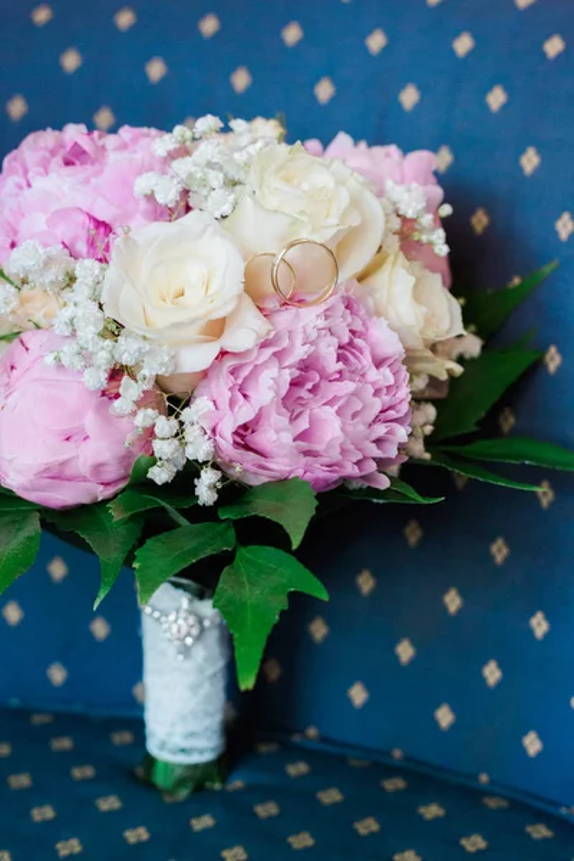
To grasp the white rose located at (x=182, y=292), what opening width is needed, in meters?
0.076
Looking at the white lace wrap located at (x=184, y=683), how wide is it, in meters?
0.045
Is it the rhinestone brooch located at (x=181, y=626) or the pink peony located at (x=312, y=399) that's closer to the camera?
pink peony
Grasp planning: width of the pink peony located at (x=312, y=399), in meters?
0.097
